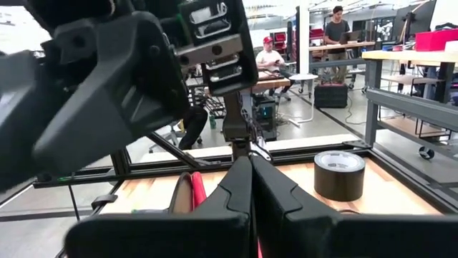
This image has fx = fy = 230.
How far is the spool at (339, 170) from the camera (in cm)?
53.8
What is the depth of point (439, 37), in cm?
123.5
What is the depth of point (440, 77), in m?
1.756
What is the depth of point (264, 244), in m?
0.080
